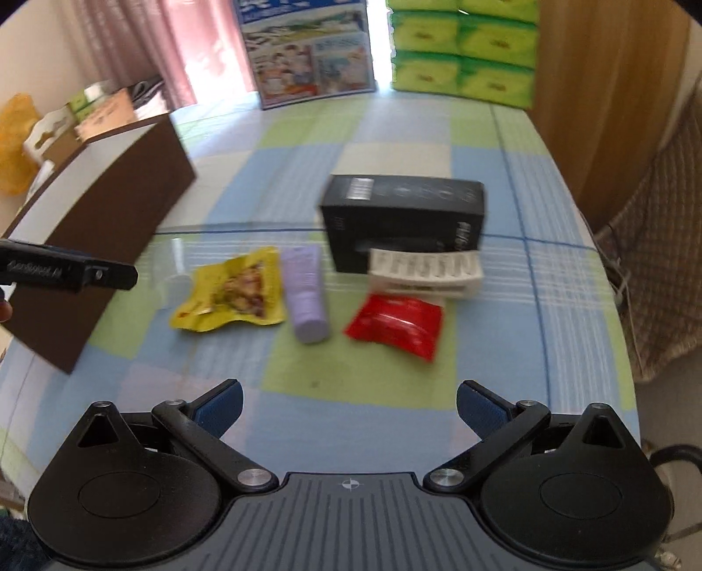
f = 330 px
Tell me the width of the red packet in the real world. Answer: approximately 3.8 centimetres
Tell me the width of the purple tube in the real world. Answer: approximately 3.5 centimetres
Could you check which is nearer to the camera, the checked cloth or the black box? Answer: the black box
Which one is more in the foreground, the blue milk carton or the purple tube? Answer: the purple tube
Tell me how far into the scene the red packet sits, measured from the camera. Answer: approximately 23.1 centimetres
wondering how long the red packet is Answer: approximately 6.6 centimetres
